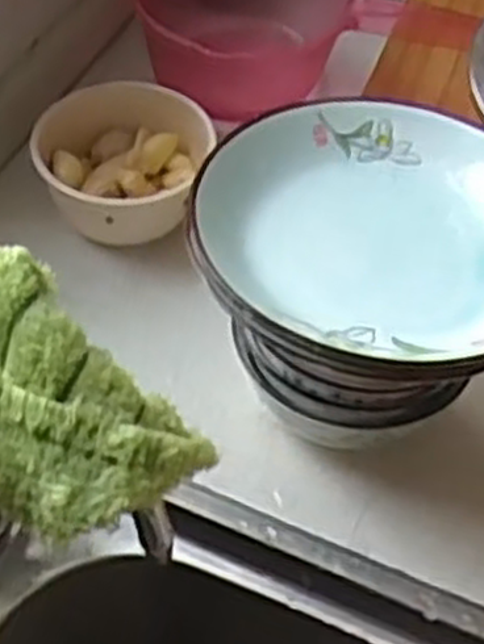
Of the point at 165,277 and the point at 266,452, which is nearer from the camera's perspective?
the point at 266,452

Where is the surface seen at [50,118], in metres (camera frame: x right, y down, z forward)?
(-0.127, -0.135, 0.633)

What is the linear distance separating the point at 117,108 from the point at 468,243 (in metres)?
0.271

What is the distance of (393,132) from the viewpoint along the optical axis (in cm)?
52.1

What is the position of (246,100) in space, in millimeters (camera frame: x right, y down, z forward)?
(3, -162, 710)

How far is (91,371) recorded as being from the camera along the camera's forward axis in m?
0.255

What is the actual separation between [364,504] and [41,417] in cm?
32.0

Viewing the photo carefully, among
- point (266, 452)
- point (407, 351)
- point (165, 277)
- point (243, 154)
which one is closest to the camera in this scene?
point (407, 351)

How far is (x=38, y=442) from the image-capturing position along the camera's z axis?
245mm

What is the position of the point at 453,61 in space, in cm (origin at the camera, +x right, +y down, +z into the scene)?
(15.0, -18.7, 70.7)

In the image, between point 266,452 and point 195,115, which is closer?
point 266,452

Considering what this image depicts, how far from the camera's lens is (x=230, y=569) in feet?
1.709

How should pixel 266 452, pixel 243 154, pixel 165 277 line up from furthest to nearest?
pixel 165 277, pixel 266 452, pixel 243 154

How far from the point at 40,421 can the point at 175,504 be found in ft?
0.962

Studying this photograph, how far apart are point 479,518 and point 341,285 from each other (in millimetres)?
160

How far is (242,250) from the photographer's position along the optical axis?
1.486ft

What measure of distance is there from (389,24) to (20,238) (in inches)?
11.77

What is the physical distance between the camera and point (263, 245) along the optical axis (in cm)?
46.4

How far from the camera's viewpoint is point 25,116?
72.7 cm

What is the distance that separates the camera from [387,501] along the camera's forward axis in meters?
0.536

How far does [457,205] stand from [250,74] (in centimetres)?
23.9

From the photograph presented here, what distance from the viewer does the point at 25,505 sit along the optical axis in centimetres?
25.0
